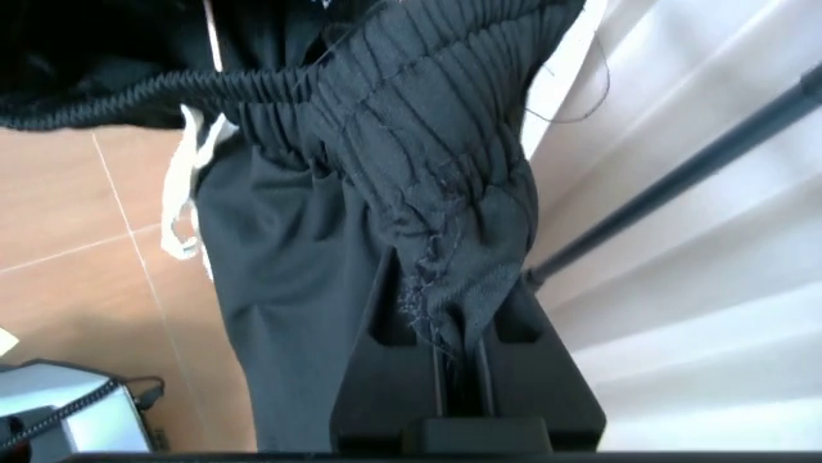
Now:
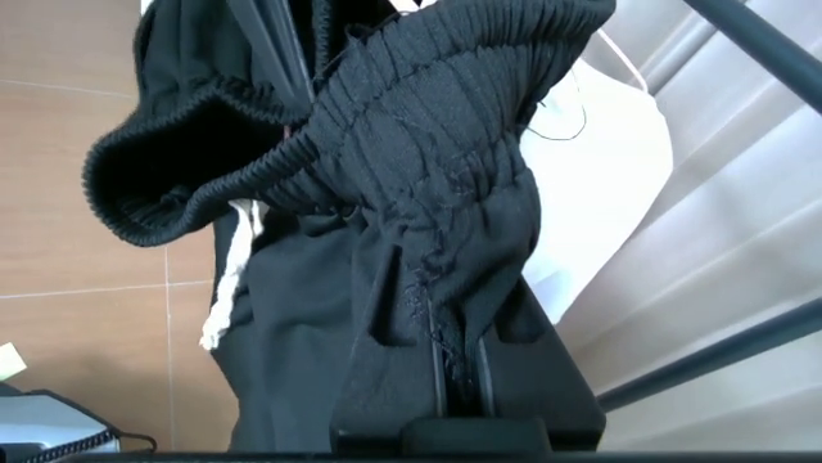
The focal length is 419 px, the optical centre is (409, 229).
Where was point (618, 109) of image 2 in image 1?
out of view
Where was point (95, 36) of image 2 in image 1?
out of view
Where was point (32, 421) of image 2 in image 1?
[34, 388]
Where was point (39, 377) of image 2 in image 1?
[32, 347]
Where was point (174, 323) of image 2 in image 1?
[149, 268]
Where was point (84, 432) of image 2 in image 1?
[88, 387]
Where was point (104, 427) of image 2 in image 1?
[107, 378]
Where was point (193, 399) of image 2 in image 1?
[191, 332]
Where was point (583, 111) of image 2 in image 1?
out of view
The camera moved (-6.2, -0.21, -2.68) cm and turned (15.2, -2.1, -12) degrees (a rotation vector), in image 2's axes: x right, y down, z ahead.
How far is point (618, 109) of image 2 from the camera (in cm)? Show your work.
Match in image 1: out of view, so can't triangulate
Depth by eye ~ 48.8 cm
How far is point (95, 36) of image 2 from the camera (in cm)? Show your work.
Match in image 1: out of view, so can't triangulate
Depth by eye ~ 159.1 cm
